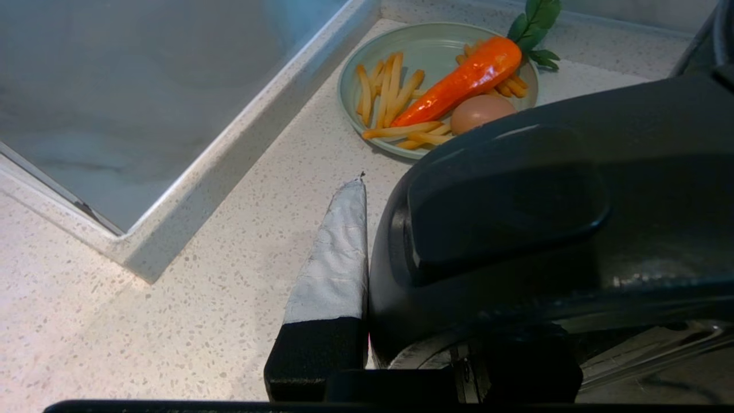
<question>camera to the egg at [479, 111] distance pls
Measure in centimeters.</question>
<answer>33 centimeters</answer>
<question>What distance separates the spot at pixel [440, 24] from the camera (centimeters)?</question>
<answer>41 centimeters</answer>
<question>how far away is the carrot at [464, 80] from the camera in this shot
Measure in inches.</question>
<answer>14 inches</answer>
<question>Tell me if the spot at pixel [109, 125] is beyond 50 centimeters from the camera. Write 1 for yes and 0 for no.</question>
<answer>0</answer>
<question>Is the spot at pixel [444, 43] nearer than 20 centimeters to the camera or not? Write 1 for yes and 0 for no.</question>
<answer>0</answer>
